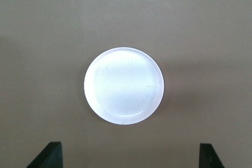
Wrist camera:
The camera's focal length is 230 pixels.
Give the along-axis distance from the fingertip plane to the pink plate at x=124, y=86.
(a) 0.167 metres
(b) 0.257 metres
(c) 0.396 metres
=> c
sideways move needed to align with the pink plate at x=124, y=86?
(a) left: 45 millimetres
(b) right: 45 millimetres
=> a
